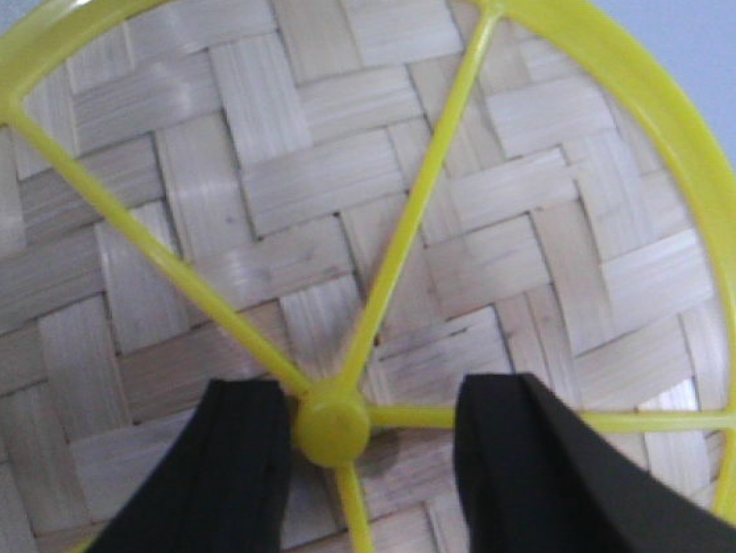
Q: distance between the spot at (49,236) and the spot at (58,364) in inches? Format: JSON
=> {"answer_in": 1.1}
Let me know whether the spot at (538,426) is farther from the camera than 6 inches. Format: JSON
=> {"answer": false}
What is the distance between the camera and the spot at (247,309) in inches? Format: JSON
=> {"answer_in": 5.3}
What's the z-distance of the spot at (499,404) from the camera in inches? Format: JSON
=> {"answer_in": 4.1}
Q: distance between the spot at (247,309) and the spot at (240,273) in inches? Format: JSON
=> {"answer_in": 0.3}
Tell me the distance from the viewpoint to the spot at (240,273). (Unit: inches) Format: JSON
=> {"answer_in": 5.3}
